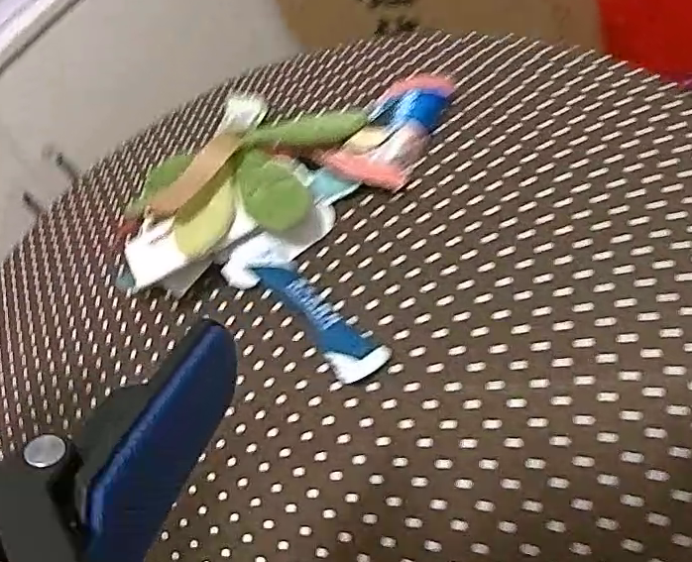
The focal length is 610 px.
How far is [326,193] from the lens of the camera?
0.331 meters

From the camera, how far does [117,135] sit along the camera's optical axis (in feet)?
2.706

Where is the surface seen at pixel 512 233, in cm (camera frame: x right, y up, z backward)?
(7.6, 2.1, -27.4)

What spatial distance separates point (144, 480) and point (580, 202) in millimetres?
238

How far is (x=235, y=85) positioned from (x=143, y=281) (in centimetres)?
21.4

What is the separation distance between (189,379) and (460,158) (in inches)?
9.59

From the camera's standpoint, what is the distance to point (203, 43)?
0.893 metres

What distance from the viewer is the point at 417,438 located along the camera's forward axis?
24.4cm

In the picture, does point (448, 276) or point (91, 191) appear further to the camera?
point (91, 191)

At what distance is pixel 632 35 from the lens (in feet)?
3.314

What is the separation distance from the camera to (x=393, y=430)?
0.251m

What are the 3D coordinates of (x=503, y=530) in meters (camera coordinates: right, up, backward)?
(0.052, -0.095, -0.209)

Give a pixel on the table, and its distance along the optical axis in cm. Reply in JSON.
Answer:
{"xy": [528, 529], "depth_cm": 20.5}

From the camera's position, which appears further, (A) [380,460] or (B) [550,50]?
(B) [550,50]

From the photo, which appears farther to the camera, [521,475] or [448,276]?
[448,276]

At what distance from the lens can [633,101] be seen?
0.284 meters

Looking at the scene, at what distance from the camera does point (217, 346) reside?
110 mm

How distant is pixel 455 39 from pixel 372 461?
27.3cm
